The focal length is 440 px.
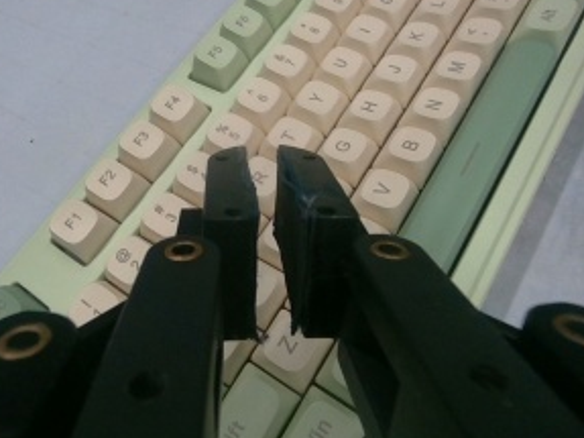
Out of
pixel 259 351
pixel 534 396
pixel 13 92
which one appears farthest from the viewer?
pixel 13 92

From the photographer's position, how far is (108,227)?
148mm

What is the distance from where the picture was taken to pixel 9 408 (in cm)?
4.7

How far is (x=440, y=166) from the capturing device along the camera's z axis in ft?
0.49

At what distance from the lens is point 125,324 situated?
2.31 inches

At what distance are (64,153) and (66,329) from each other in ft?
0.59

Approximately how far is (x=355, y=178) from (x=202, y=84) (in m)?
0.08

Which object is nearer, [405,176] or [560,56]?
[405,176]

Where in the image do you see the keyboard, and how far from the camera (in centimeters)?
(375, 70), 16.7 centimeters

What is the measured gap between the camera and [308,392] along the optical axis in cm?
12.2

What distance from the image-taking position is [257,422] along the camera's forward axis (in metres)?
0.12

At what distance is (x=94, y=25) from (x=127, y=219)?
0.566ft

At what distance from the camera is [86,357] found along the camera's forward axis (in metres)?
0.06

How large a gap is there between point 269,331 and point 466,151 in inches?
3.31

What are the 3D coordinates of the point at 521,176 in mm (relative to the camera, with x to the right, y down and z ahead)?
(73, -14, 150)

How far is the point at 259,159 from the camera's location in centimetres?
15.3

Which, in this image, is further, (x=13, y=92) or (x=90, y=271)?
(x=13, y=92)

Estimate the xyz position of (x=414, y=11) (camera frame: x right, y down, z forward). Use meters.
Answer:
(0.049, -0.084, 0.185)
